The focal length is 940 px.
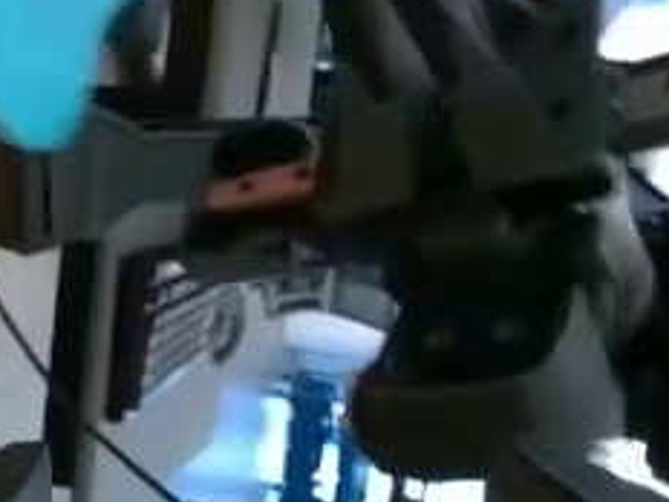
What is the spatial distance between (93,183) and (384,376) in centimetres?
28.1

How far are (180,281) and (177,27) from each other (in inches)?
9.88

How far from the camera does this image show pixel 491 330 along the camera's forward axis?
25.0 centimetres

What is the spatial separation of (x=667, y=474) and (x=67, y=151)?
12.49 inches

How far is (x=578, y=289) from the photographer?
0.826ft

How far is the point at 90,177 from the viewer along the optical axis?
0.479 m

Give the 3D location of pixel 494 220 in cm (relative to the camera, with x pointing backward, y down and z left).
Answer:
(-24.6, -0.7, -3.9)

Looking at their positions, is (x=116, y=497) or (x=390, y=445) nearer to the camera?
(x=390, y=445)

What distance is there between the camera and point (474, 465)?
9.23 inches

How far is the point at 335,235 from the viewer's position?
261 millimetres

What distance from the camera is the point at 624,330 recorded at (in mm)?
280

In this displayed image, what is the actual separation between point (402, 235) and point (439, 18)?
0.058 m

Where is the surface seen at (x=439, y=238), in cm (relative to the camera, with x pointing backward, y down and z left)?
(-24.9, -0.3, -2.6)

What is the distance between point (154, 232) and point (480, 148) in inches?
25.94

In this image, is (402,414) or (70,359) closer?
(402,414)

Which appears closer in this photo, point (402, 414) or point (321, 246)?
point (402, 414)

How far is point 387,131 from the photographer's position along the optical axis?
0.241 m

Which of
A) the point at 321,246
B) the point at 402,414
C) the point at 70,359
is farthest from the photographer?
the point at 70,359

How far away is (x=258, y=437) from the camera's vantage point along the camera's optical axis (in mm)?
5254

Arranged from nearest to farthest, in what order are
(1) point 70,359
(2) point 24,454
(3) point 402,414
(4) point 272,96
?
(2) point 24,454 < (3) point 402,414 < (1) point 70,359 < (4) point 272,96

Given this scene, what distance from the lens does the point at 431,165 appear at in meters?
0.248

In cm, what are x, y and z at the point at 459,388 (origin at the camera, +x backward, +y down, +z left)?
(-23.4, 3.4, -2.9)

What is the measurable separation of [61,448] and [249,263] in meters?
0.599
